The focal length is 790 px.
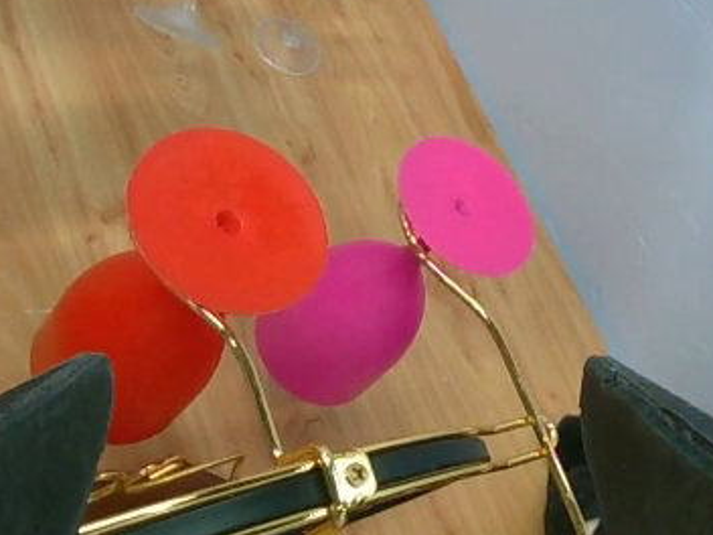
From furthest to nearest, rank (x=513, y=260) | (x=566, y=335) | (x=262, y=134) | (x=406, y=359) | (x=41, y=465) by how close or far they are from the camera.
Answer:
1. (x=566, y=335)
2. (x=262, y=134)
3. (x=406, y=359)
4. (x=513, y=260)
5. (x=41, y=465)

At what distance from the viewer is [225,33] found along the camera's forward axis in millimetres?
718

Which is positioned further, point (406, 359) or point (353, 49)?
point (353, 49)

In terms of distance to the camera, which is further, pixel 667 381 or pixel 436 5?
pixel 436 5

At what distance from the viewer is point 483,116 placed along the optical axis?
840 mm

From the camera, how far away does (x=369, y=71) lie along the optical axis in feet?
2.58

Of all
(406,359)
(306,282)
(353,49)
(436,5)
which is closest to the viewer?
(306,282)

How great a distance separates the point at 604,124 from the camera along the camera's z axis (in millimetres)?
736

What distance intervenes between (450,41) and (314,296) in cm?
53.5

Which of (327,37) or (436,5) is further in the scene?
(436,5)

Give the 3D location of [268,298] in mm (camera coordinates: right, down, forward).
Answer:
(-30, 11, 275)

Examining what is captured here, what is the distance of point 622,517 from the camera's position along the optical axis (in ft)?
0.41

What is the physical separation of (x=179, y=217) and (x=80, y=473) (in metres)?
0.15

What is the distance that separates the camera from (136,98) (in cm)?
63.6

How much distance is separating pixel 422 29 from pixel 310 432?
0.49 m

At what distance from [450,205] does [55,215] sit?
318 mm

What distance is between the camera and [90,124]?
23.81 inches

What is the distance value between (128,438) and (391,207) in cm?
38.4

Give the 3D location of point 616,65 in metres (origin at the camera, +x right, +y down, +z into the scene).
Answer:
(0.239, -0.185, 0.715)

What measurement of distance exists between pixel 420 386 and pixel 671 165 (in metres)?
0.30

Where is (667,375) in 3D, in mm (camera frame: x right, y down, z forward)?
(289, 100, 722)

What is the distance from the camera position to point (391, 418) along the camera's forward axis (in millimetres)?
607

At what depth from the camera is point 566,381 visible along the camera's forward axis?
28.06 inches
